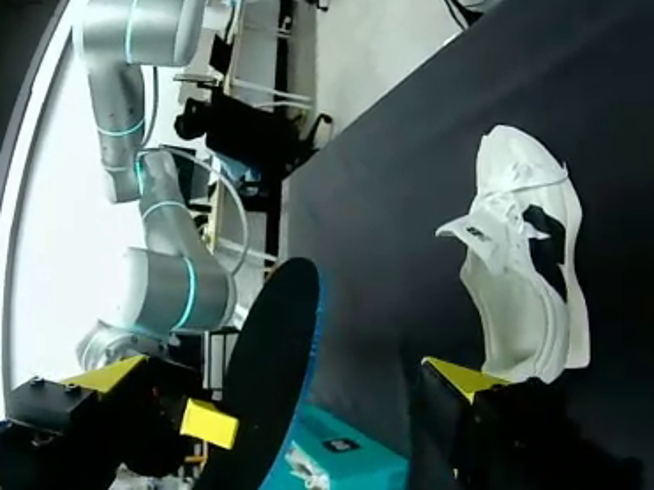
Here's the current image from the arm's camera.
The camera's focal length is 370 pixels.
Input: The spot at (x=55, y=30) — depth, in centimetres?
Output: 233.4 centimetres
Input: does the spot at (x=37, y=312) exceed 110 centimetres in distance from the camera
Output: Yes
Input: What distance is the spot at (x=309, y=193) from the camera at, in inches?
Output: 39.9 inches
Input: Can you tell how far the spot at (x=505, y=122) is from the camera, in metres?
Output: 0.429 metres
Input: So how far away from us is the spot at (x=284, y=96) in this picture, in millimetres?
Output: 3178 millimetres
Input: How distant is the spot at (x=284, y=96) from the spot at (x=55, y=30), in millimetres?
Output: 2354 millimetres
